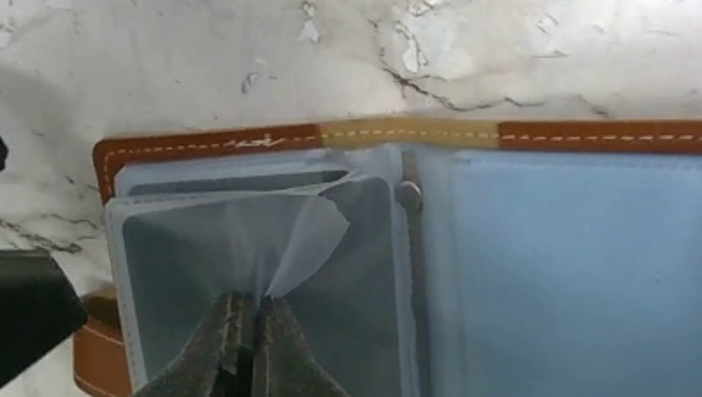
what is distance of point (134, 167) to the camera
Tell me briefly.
Point (134, 167) has a depth from the camera of 0.168 meters.
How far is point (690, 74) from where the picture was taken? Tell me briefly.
The distance between the lens and point (690, 74) is 0.149 meters.
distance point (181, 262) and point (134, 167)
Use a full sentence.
The vector from point (181, 262) to point (134, 167) has a length of 0.035 meters.
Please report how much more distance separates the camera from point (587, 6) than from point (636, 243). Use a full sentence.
Subtracting the depth of point (636, 243) from that of point (587, 6) gives 0.023 meters.
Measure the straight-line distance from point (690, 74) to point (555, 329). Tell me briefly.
The distance of point (690, 74) from point (555, 329) is about 0.055 meters.
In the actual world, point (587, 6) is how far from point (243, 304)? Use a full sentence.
Measured in 3D, the distance from point (587, 6) to point (243, 304) is 0.086 meters.
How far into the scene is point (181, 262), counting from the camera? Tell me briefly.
The scene depth at point (181, 262) is 0.144 meters.
